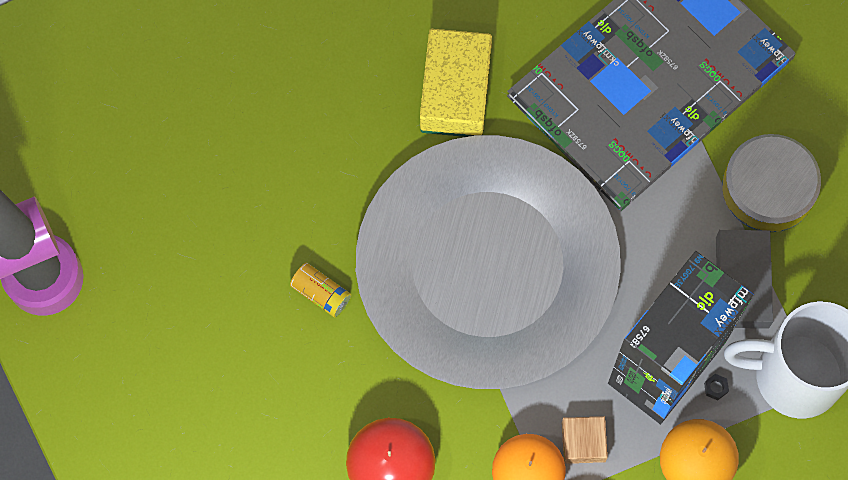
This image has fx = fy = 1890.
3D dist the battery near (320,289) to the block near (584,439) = 27 cm
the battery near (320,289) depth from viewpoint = 168 cm
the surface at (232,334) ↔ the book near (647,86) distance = 44 cm
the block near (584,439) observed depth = 163 cm
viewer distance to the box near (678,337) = 152 cm
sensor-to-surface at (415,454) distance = 159 cm
